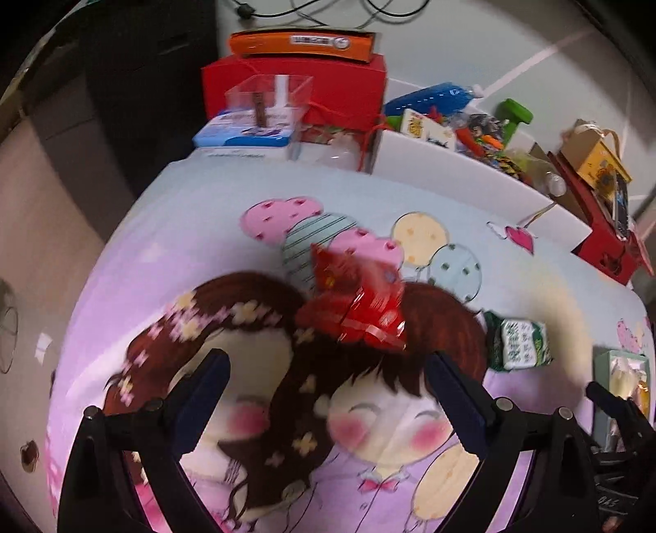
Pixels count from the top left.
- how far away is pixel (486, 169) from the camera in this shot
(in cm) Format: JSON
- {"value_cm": 25.0}
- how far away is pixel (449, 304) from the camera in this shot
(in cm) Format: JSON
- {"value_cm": 19.3}
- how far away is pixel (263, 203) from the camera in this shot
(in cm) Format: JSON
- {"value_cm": 22.2}
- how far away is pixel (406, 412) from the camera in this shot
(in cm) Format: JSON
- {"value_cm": 14.8}
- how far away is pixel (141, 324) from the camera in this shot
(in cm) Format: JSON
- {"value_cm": 15.2}
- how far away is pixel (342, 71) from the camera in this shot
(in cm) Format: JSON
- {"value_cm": 28.0}
